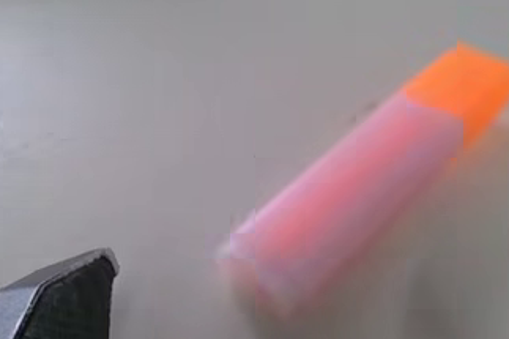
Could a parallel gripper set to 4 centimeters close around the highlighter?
Yes
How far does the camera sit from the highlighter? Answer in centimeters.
Approximately 13.7 centimeters
